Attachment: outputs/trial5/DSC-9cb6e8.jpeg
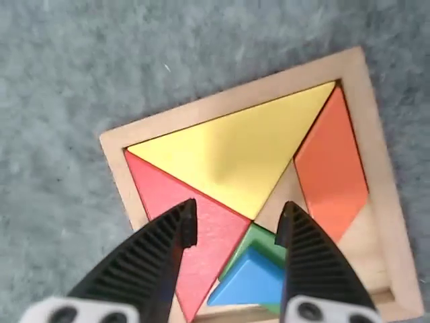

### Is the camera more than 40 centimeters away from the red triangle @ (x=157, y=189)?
no

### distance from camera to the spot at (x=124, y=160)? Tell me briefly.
About 15 centimeters from the camera.

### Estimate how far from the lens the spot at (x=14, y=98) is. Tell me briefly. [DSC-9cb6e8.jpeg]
The camera is 16 centimeters from the spot at (x=14, y=98).

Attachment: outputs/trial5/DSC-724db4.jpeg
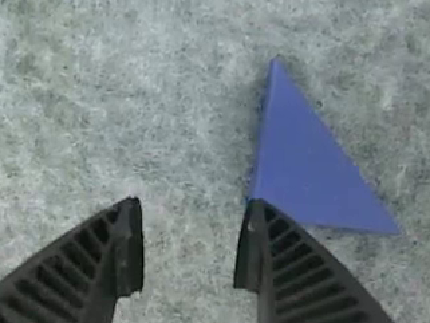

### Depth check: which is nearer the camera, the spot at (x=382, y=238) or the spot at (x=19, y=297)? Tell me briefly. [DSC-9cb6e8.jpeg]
That's the spot at (x=382, y=238).

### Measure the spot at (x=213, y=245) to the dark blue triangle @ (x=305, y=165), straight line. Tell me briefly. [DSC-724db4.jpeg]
roughly 4 centimeters

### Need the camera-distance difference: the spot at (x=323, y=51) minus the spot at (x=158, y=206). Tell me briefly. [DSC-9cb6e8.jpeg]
Around -2 centimeters, I think.

